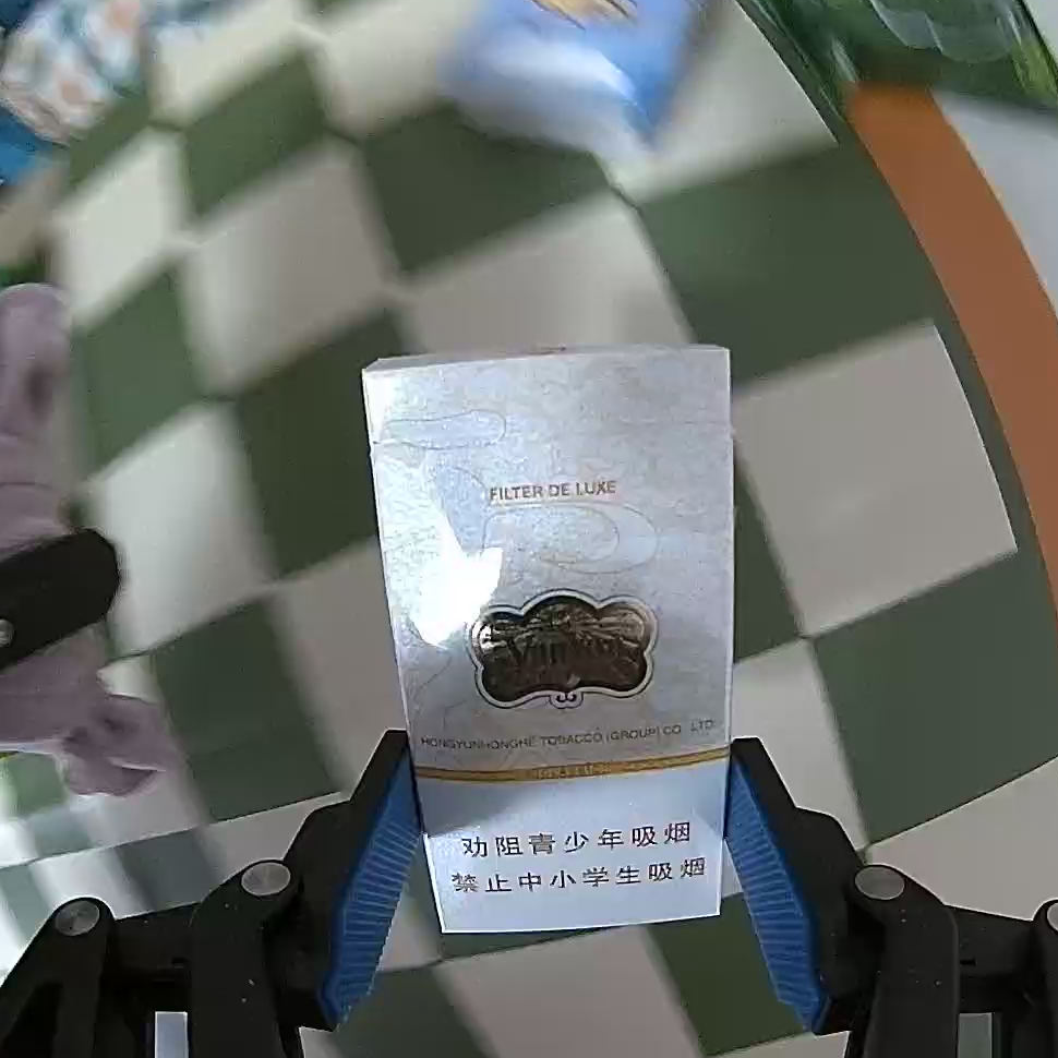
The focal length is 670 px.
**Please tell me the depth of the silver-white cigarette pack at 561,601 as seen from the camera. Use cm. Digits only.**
11.6

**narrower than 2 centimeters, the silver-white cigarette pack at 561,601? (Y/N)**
N

